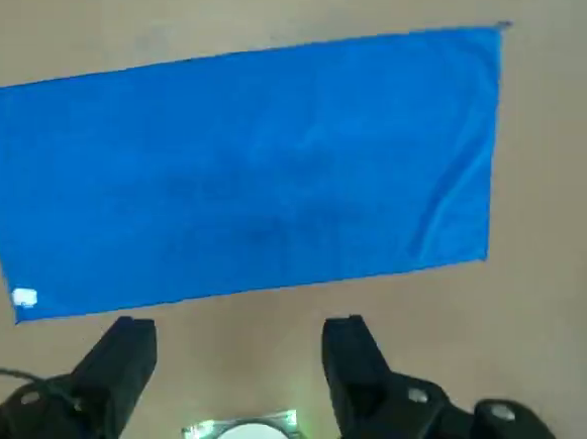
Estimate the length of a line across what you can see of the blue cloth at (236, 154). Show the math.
Actual size ≈ 34.1 cm
Edges: (223, 56), (254, 289)
Apparent size = √((254 − 223)² + (289 − 56)²) = 235 px
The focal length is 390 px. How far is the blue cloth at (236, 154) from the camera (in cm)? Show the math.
Distance from the camera = focal length × actual size / apparent size = 390 × 34.1 / 235 = 56.6 cm
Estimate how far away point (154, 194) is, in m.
0.557
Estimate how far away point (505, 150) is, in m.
0.565
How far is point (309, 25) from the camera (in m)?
0.511
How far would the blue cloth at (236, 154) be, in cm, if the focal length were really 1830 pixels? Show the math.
Distance from the camera = focal length × actual size / apparent size = 1830 × 34.1 / 235 = 265.5 cm
